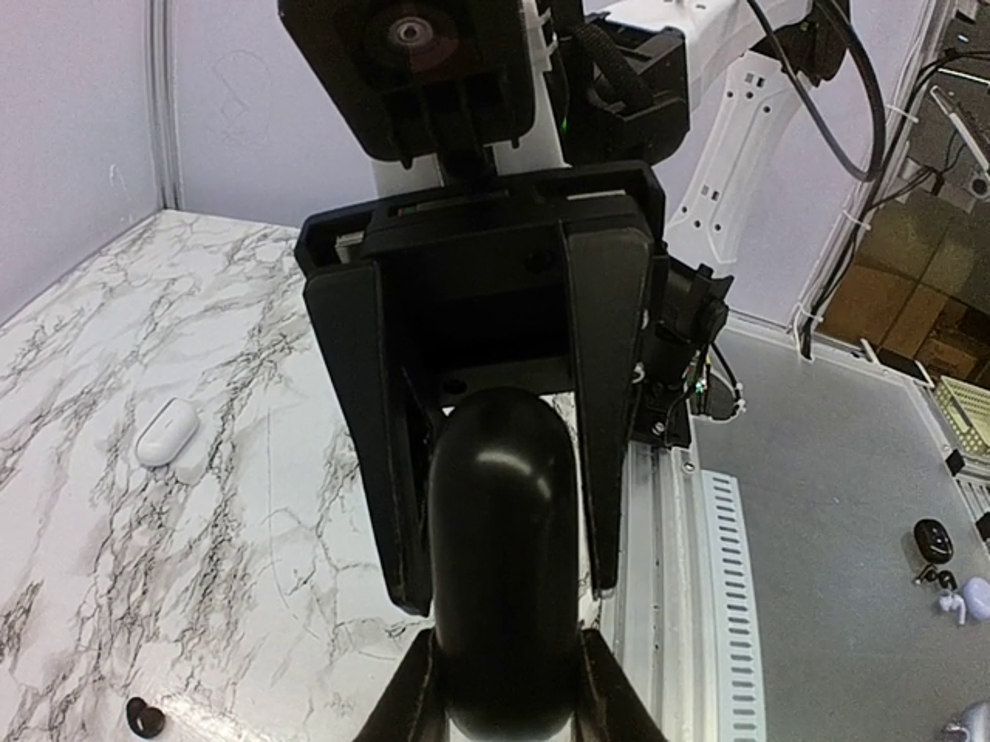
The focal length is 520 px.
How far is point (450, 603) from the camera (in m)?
0.076
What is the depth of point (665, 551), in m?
0.379
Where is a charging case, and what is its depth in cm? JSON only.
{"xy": [498, 574], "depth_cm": 7.5}
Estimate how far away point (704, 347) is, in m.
0.474
